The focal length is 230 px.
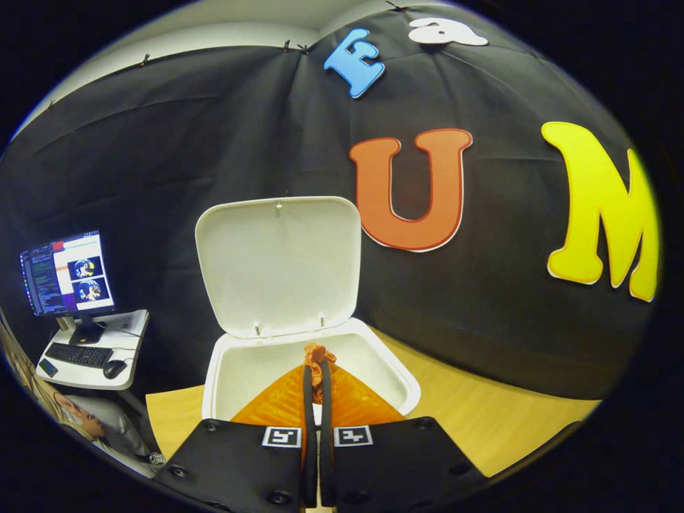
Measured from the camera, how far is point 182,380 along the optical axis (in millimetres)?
805

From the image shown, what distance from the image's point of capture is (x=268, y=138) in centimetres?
71.1

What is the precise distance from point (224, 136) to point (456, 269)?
0.879 m

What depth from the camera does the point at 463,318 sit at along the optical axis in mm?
422

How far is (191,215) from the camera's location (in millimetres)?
677

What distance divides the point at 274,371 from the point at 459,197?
1.565 feet

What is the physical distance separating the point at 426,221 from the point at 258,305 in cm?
37.7

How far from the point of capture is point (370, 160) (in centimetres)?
54.7

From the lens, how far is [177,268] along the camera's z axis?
751mm

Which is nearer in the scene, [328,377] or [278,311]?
[328,377]

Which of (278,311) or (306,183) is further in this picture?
(306,183)

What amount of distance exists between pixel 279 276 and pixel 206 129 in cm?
79.0

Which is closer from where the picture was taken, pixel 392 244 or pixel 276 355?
pixel 276 355

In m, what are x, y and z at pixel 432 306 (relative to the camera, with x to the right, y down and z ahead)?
(0.210, 0.125, 0.480)

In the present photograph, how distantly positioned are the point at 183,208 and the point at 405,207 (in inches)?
29.22

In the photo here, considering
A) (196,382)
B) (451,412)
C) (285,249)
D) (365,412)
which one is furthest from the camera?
(196,382)

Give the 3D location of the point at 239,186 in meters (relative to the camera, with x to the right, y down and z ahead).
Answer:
(-0.354, -0.284, 0.707)

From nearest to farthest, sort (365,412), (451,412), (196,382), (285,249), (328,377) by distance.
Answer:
(365,412), (328,377), (285,249), (451,412), (196,382)

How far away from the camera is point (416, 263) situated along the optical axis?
1.636 feet

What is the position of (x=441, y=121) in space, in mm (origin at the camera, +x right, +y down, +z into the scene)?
(220, -323, 369)

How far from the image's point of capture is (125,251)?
630mm

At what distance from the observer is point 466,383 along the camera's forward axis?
0.426 metres

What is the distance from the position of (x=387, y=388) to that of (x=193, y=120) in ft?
3.445
